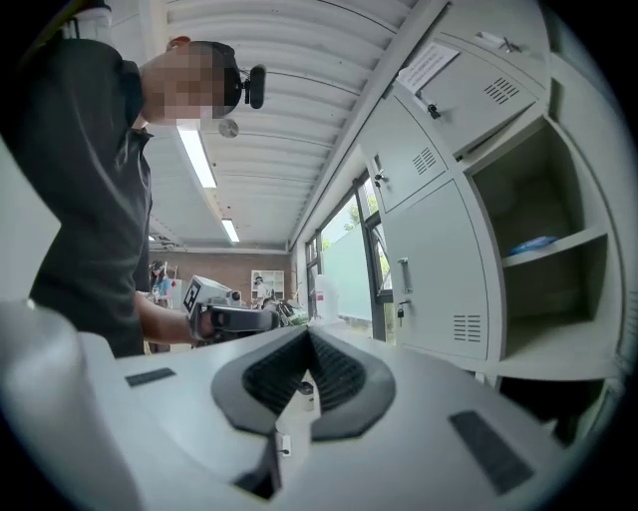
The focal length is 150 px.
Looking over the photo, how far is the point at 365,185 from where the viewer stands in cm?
188.3

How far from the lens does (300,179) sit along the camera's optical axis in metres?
2.354

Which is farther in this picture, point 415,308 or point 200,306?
point 415,308

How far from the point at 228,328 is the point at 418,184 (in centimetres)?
56.8

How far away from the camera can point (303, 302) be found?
4.070m

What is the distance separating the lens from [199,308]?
0.201 metres

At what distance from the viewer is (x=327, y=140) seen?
5.451 feet

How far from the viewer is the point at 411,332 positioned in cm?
38.2

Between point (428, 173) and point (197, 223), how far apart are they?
424.4 cm

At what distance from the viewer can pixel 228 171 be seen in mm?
1971

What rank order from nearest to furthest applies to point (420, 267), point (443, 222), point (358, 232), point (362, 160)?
point (443, 222)
point (420, 267)
point (362, 160)
point (358, 232)

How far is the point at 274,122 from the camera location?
136.4cm

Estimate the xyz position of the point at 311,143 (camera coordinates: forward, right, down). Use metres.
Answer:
(1.699, -0.005, -1.436)

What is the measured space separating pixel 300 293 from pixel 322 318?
264.1 centimetres

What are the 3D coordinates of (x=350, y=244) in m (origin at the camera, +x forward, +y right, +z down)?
(2.244, 0.583, -0.153)

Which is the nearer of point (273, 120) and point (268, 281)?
point (273, 120)

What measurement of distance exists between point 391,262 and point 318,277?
1.221 m

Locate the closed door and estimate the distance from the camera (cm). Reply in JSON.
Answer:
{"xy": [438, 268], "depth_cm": 32.3}
